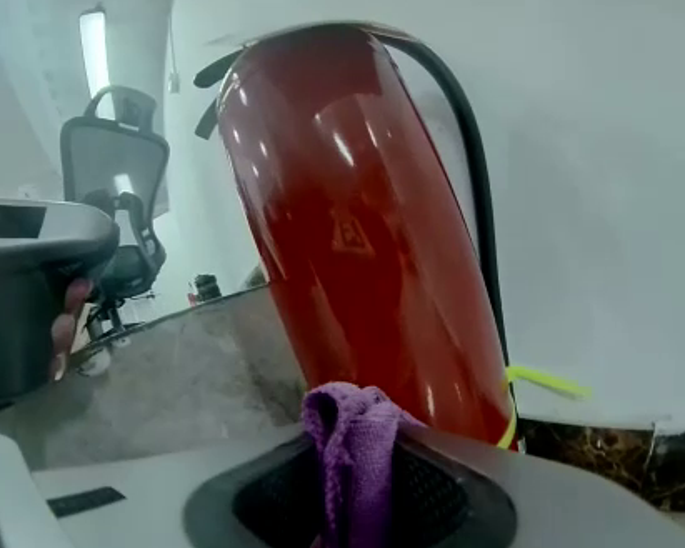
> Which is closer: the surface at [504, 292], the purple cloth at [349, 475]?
Should be the purple cloth at [349, 475].
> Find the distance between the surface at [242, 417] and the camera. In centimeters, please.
I'd estimate 19.3 centimeters.
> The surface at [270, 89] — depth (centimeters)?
Maybe 11.5 centimeters.
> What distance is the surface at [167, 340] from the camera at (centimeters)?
It's about 17.7 centimeters away.
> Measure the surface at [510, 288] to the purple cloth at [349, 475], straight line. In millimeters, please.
Just about 169 millimeters.
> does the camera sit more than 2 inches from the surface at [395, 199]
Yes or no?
yes
